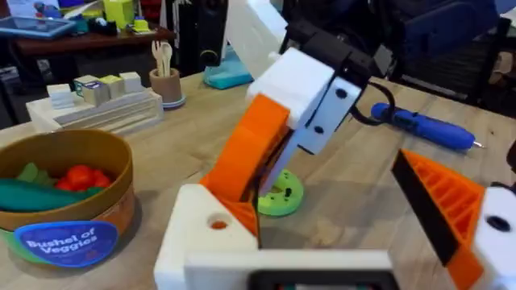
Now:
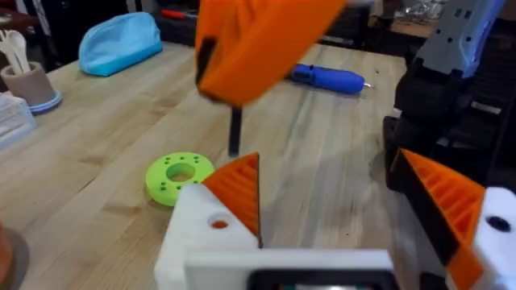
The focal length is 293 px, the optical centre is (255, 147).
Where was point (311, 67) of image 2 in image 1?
[415, 114]
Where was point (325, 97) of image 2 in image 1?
[425, 147]
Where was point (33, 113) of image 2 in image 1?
[164, 108]
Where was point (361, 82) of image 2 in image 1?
[471, 140]
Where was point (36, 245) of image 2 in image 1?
[148, 212]
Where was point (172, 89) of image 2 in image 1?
hidden
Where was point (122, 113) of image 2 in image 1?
[228, 122]
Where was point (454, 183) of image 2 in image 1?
on the gripper
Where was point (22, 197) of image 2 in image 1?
[144, 172]
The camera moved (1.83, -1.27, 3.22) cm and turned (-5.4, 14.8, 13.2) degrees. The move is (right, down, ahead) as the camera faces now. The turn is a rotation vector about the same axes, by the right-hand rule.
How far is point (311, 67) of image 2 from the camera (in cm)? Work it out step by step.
Same point in image 1: (415, 114)
Lens distortion: small
With the camera's turn undone = (415, 114) rotated by (5.4, -14.8, -13.2) degrees = (316, 65)
Shift in x = 316 - 311 = 5 px, too small to triangulate
Depth by eye ≈ 64.3 cm
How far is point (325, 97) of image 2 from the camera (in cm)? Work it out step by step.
Same point in image 1: (425, 147)
Lens distortion: small
With the camera's turn undone = (425, 147) rotated by (5.4, -14.8, -13.2) degrees = (330, 94)
Shift in x = 330 - 325 = 5 px, too small to triangulate
Depth by eye ≈ 62.2 cm
